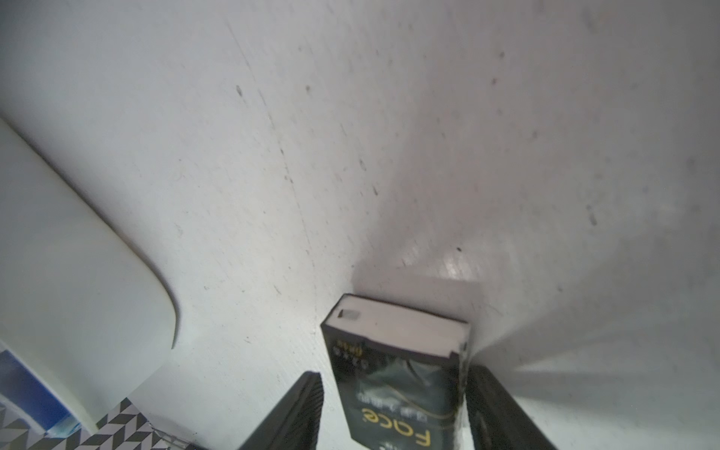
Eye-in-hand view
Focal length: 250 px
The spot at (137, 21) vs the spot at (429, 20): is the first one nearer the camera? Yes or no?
No

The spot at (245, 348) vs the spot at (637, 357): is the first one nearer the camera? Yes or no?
No

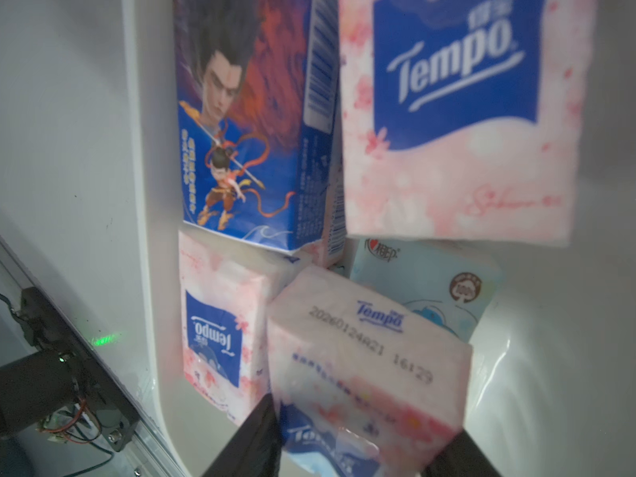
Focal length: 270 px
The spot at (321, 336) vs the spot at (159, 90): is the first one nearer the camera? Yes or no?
Yes

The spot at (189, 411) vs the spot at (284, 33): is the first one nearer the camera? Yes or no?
No

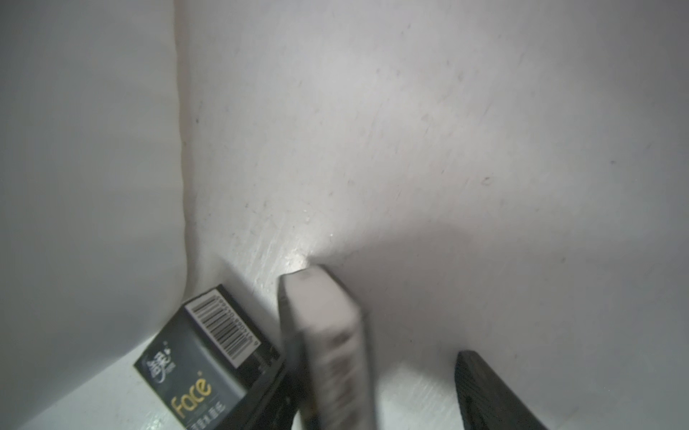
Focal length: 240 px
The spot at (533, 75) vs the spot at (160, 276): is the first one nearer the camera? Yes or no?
Yes

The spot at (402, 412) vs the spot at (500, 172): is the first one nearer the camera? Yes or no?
No

